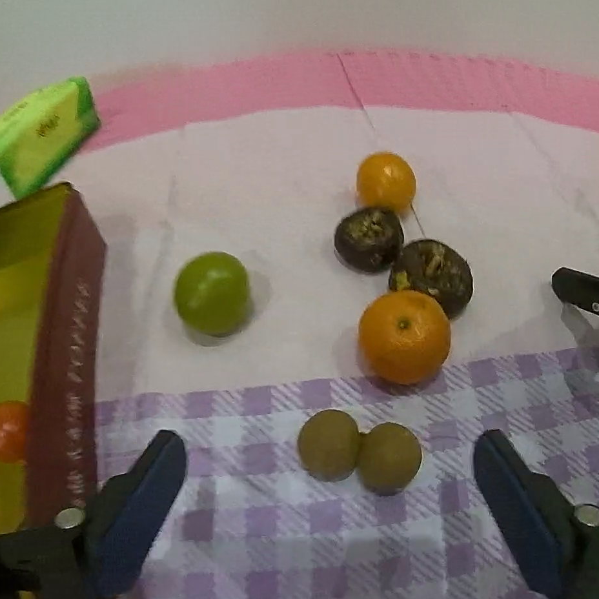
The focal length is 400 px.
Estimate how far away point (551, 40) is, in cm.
36.8
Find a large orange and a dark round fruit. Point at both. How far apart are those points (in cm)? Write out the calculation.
Large orange: at (403, 330), depth ≈ 15.3 cm
Dark round fruit: at (428, 266), depth ≈ 17.8 cm
Gap in the image plane ≈ 3.3 cm
Depth gap = 17.8 - 15.3 = 2.5 cm
Distance = sqrt(gap in the image plane^2 + depth gap^2) = sqrt(3.3^2 + 2.5^2) = 4.1 cm
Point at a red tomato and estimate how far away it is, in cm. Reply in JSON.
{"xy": [8, 417], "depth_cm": 13.2}
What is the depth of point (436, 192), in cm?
24.4
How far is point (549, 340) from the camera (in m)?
0.184
